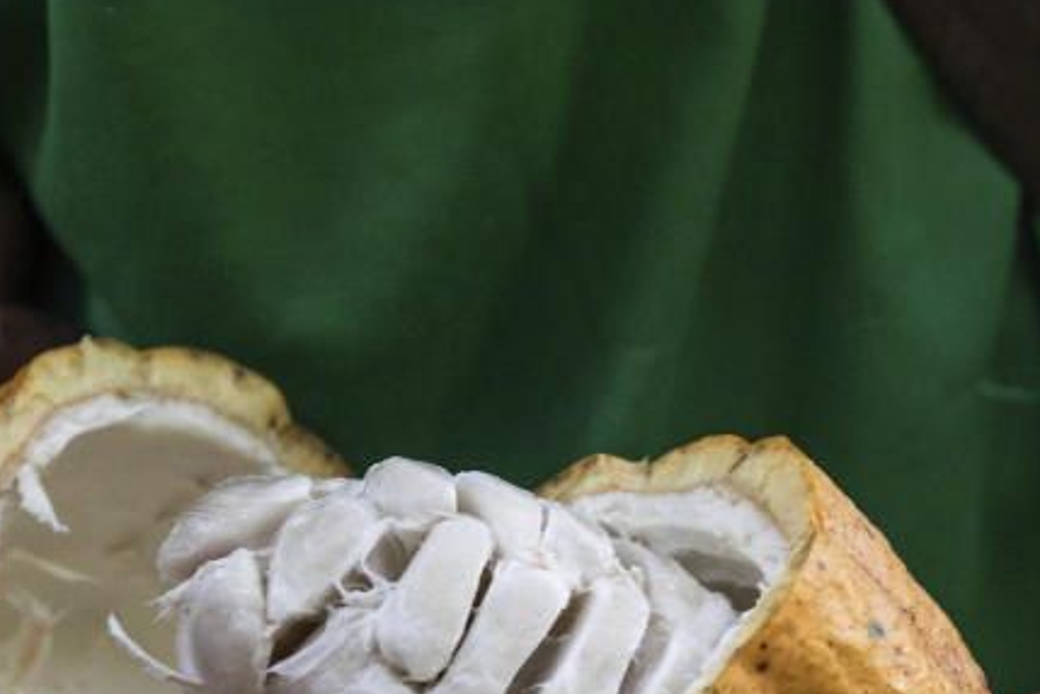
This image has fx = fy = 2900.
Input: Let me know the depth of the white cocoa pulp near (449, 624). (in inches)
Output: About 18.3 inches from the camera.
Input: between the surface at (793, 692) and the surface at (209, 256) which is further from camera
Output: The surface at (209, 256) is more distant.
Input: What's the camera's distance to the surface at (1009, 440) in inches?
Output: I'd say 22.3 inches.
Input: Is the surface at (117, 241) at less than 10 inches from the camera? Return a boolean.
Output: False
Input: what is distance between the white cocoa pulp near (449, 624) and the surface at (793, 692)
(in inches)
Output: approx 2.3 inches
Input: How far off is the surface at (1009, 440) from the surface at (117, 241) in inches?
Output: About 7.0 inches apart.
